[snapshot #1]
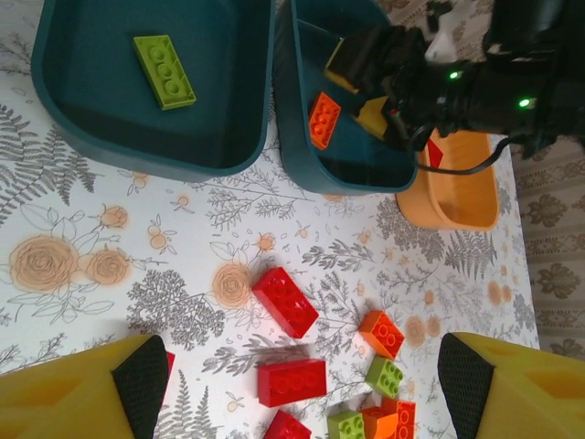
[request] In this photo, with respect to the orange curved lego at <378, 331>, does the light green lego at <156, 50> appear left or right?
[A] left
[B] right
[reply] [A]
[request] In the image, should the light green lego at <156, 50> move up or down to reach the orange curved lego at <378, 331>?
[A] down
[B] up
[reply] [A]
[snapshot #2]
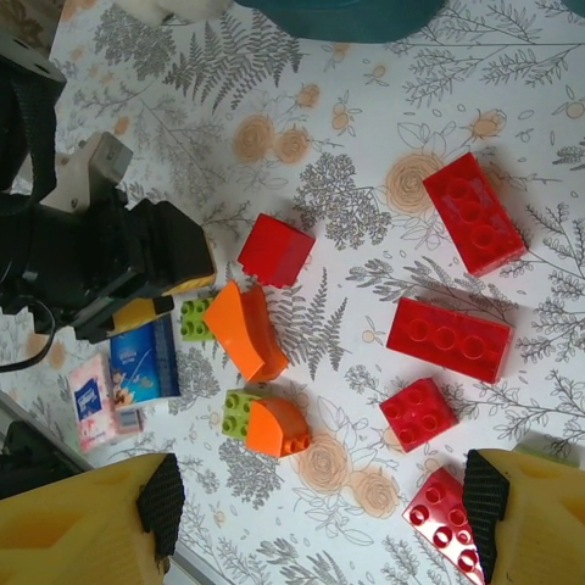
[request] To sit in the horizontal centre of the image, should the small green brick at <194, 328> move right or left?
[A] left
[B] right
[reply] [B]
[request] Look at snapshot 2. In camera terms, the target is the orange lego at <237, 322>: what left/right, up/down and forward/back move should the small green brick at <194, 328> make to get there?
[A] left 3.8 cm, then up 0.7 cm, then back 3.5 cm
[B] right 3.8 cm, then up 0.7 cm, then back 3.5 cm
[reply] [B]
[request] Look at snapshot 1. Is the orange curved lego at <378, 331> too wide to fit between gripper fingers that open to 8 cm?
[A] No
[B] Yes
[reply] [A]
